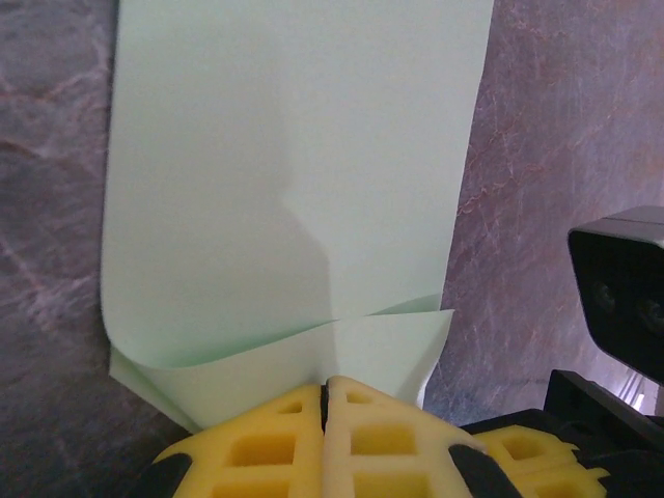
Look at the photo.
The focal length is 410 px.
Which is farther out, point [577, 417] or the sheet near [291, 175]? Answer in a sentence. As for point [577, 417] and the sheet near [291, 175], the farther away is point [577, 417].
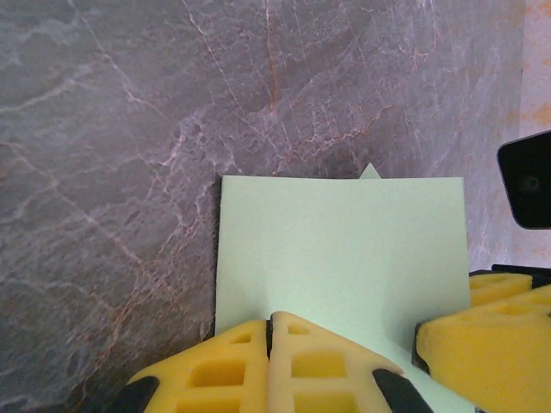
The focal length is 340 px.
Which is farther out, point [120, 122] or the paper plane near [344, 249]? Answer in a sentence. As for point [120, 122] and the paper plane near [344, 249], the farther away is the paper plane near [344, 249].
